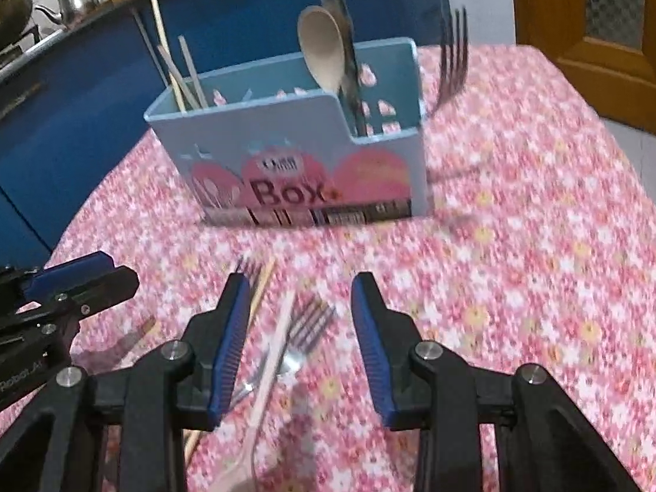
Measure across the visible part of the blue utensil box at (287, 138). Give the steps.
True size: about 12.9 cm
Endpoints: (276, 57), (300, 226)
Size in pixels = sqrt((300 - 276)^2 + (226 - 57)^2) = 171 px
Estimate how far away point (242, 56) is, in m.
0.761
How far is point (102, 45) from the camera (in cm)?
54.2
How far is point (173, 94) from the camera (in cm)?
28.1
